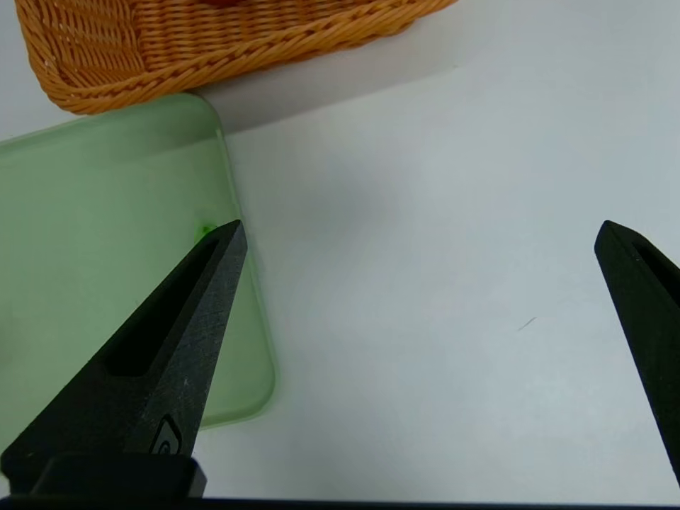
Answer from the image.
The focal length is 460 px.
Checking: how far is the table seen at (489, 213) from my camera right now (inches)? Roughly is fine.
Depth: 14 in.

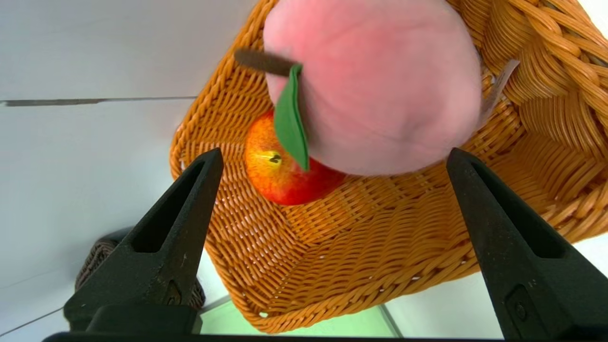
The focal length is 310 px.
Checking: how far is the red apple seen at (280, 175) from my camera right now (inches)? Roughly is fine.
Depth: 9 in.

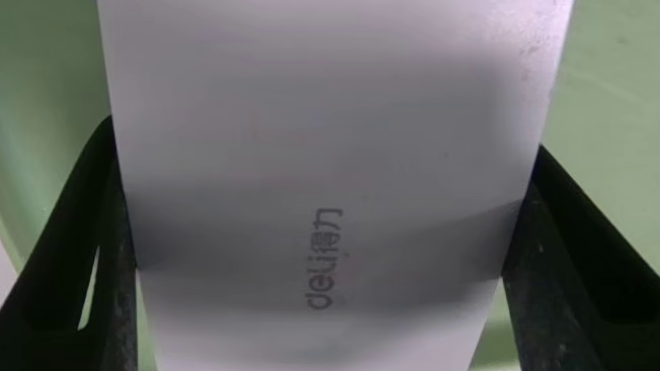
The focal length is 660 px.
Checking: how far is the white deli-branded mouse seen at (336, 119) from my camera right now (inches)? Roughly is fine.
Depth: 4 in.

